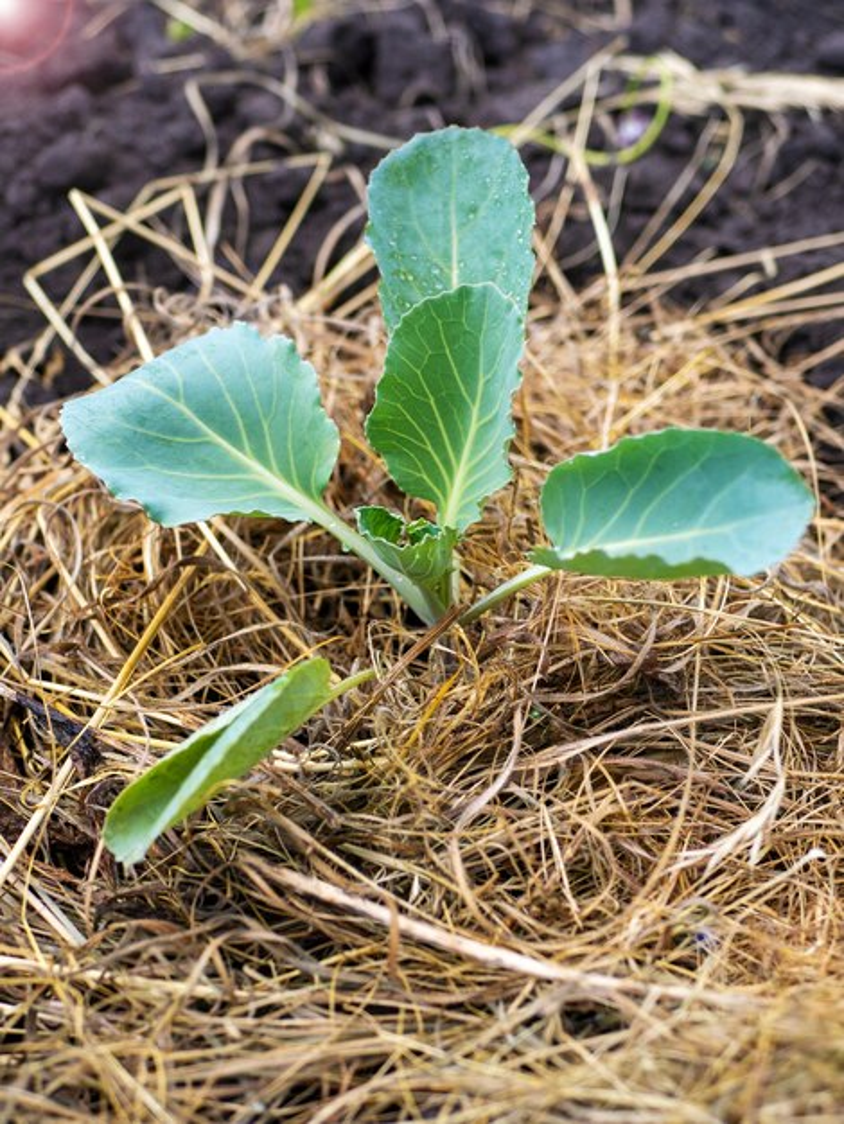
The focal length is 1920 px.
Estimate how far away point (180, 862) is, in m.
0.49
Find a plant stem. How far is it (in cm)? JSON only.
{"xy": [378, 564], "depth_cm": 51.9}
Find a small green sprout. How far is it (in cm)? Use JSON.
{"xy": [430, 424], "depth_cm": 51.1}
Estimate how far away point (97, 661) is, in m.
0.54
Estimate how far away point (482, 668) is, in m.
0.52
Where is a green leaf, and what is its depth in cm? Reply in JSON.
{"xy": [676, 509], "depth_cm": 46.9}
